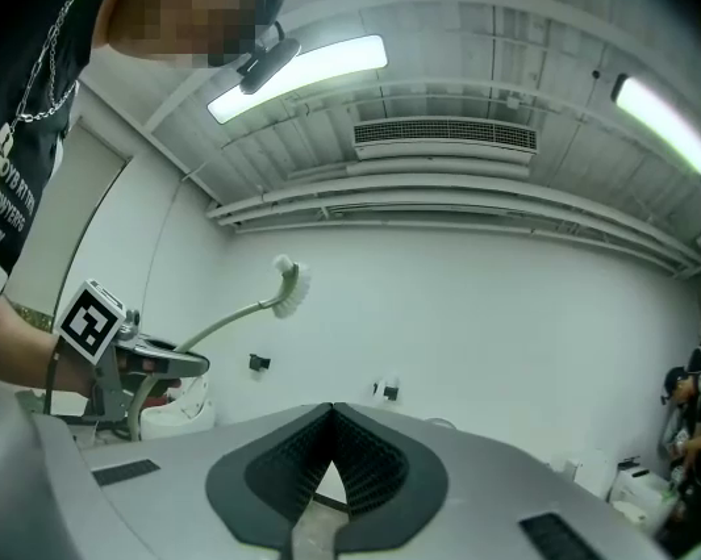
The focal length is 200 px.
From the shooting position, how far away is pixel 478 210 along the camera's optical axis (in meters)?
1.540

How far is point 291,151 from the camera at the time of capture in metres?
1.629

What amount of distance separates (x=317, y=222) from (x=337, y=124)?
2.945 feet

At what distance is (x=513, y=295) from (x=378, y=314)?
3.522ft

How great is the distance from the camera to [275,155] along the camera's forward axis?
1669mm

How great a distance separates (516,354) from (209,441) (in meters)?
1.695

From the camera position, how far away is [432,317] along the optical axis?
1.402 metres

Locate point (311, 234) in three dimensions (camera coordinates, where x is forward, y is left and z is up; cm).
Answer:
(203.5, 40.4, 47.5)

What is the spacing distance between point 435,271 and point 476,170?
80.5 cm

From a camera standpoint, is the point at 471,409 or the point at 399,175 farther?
the point at 399,175

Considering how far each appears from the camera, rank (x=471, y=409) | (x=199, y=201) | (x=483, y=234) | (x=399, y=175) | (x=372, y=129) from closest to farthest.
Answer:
(x=471, y=409), (x=372, y=129), (x=399, y=175), (x=483, y=234), (x=199, y=201)

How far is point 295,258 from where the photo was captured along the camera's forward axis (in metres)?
1.956

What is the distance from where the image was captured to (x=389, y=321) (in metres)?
1.468

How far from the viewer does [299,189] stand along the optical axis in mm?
1602

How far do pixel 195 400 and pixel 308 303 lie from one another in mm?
1291

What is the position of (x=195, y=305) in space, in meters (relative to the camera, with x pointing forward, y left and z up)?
(1.876, 1.747, -0.249)

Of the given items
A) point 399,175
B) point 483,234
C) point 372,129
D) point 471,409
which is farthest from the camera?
point 483,234

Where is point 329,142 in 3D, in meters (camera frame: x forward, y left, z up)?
(1.517, 0.162, 1.151)

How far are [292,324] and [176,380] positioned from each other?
1.513 metres

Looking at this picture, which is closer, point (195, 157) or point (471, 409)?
point (471, 409)

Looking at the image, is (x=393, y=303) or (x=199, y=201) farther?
(x=199, y=201)

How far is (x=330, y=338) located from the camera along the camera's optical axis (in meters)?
1.525

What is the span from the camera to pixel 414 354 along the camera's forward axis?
132.3cm
